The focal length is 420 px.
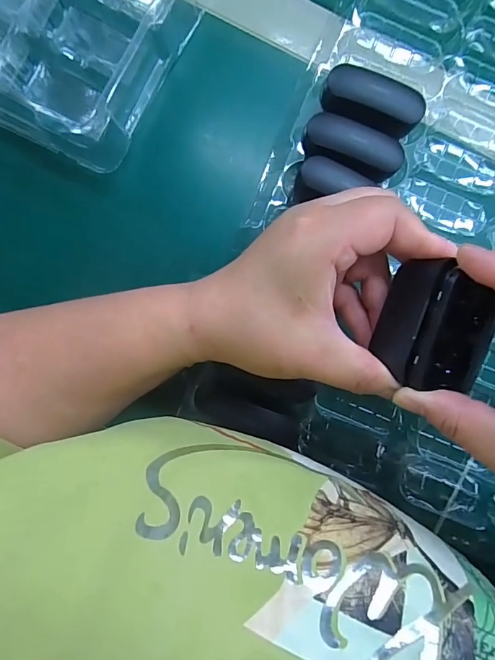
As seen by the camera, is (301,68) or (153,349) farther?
(301,68)

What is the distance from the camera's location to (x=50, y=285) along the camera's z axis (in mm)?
328

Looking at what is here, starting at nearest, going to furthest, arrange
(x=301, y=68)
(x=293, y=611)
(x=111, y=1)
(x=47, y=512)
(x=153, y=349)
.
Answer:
(x=47, y=512) → (x=293, y=611) → (x=153, y=349) → (x=111, y=1) → (x=301, y=68)

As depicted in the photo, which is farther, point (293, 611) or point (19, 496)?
point (293, 611)

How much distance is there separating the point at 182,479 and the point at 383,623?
4.23 inches

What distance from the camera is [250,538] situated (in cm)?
19.6

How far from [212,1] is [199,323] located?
24.0cm

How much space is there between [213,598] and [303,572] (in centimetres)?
4.5

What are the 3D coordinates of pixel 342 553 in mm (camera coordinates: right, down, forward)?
(45, 106, 199)

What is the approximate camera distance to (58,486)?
0.552 ft

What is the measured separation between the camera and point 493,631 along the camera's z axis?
18.6 centimetres

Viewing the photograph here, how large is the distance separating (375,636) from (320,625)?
0.95 inches

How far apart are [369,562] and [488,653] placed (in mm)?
57

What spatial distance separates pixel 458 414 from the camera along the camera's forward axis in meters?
0.189

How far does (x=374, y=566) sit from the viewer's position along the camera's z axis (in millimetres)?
197

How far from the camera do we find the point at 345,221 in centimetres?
18.9

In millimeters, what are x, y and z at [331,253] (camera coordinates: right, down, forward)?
(38, -35, 191)

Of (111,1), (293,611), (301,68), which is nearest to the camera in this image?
(293,611)

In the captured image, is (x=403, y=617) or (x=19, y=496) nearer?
(x=19, y=496)

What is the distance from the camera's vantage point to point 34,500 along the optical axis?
0.524 ft

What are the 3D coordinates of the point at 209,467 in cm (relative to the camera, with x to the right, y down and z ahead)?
(-1.8, 6.5, 19.9)

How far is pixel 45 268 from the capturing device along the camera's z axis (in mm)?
324

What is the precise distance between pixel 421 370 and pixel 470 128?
0.687ft
